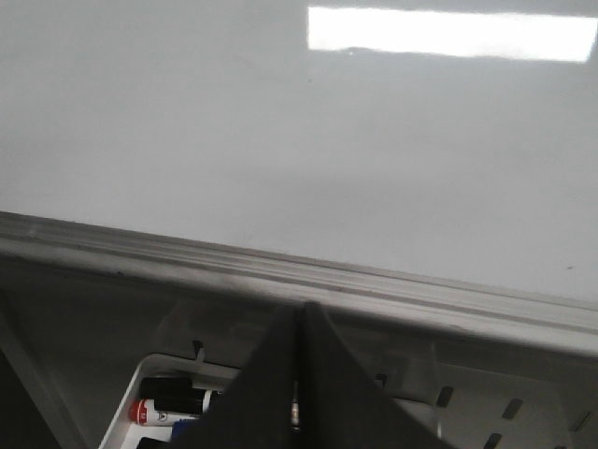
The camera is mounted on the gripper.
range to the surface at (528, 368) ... 21.0 centimetres.
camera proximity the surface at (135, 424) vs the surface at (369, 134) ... The surface at (369, 134).
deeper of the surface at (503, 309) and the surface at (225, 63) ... The surface at (225, 63).
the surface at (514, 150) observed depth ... 19.3 centimetres.
